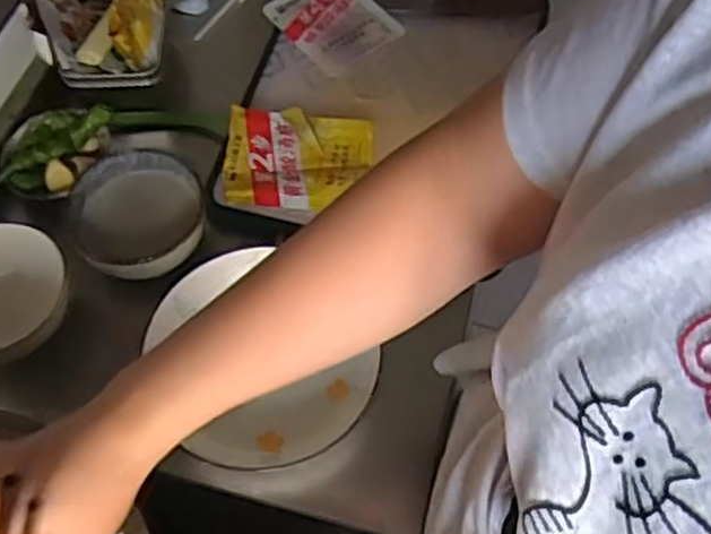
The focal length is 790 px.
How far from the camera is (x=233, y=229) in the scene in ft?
2.58

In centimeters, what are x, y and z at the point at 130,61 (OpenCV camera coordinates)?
(-22.3, -20.6, 76.7)

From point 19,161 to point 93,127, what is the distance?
8.0 cm

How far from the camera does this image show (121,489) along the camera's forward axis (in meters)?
0.39

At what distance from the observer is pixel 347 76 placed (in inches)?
33.84

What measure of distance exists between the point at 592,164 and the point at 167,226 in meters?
0.50

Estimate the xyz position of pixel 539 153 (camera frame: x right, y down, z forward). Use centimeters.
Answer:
(7.9, -5.0, 33.6)

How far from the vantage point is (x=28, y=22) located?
2.414 ft

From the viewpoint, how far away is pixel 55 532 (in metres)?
0.39

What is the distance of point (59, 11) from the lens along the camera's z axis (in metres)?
0.80

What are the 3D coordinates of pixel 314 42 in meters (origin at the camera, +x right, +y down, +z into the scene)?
(-0.047, -0.258, 0.881)

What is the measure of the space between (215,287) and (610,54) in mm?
504

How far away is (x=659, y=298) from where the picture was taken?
250 millimetres

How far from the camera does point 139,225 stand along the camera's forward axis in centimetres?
73.6

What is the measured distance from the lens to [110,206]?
0.74 metres

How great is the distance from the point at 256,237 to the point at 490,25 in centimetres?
37.4
